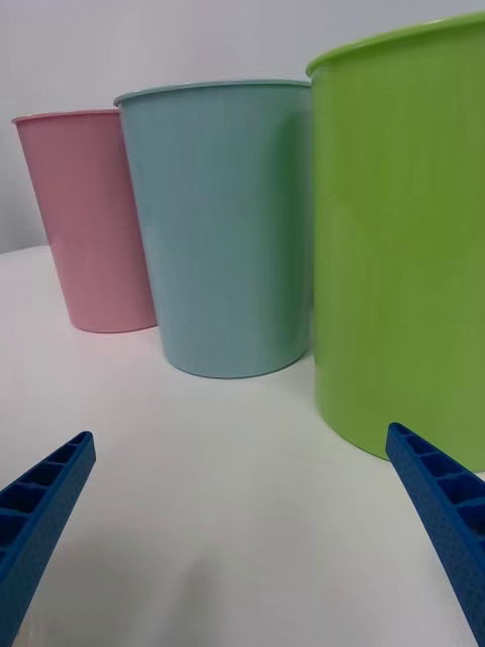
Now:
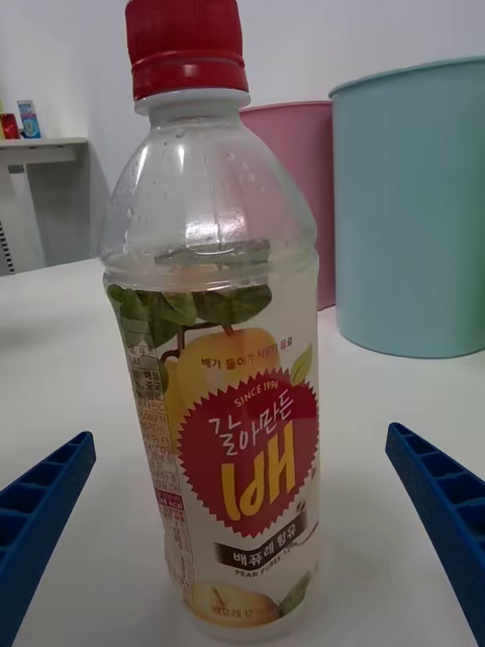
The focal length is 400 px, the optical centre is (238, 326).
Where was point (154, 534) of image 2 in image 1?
out of view
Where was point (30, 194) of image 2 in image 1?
out of view
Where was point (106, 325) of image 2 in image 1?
out of view
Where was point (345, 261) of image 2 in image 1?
[152, 281]
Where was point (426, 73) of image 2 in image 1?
[187, 93]
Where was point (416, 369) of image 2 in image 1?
[223, 391]
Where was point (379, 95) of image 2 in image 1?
[149, 112]
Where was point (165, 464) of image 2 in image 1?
out of view
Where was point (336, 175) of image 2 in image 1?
[134, 191]
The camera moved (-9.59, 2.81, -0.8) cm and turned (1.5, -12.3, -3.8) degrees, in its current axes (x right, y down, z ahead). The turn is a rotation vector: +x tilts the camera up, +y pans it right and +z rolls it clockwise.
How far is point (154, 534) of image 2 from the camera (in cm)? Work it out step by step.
Same point in image 1: out of view, so can't triangulate
Depth by eye ≈ 20.0 cm
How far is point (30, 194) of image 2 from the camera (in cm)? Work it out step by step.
Same point in image 1: out of view, so can't triangulate
Depth by eye ≈ 220.4 cm
